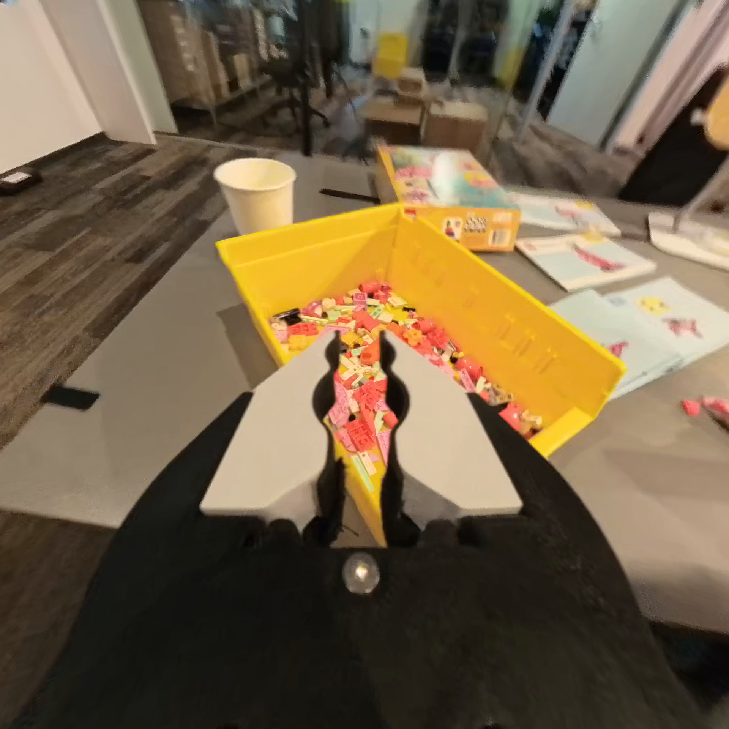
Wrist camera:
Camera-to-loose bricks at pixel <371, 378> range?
about 31.4 centimeters
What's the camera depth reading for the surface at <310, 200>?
about 56.2 centimeters
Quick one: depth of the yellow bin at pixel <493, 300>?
about 29.0 centimeters
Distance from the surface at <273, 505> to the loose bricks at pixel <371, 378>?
about 25.2 centimeters
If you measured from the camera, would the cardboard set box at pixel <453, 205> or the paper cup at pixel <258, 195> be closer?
the paper cup
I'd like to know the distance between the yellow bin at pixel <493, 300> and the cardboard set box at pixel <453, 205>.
about 23.7 centimeters
